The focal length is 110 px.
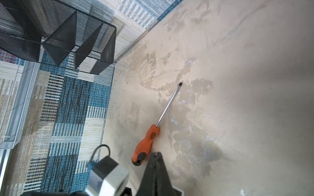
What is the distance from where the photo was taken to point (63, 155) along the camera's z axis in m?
0.634

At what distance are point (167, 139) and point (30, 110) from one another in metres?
0.742

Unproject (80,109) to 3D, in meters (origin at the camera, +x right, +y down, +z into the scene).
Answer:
(-0.459, 0.072, 0.676)

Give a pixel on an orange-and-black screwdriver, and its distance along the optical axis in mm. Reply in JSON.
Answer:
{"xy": [147, 144], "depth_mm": 237}

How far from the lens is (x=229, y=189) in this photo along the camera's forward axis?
12.1cm

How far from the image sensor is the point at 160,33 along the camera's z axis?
299mm

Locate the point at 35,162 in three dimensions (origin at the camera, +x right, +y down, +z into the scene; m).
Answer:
(-0.621, 0.319, 0.571)

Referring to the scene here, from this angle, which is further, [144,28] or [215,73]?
[144,28]

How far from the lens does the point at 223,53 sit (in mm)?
151

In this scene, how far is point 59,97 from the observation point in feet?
2.033

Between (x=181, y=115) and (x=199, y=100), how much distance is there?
0.138 ft

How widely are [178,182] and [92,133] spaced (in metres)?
0.703

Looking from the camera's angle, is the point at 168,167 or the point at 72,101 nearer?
the point at 168,167

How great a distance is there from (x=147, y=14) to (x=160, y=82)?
22.4 cm

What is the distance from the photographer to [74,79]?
2.163 feet

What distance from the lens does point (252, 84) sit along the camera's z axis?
0.394 feet

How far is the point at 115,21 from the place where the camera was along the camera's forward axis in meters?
0.398

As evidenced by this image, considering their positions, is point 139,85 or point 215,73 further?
point 139,85
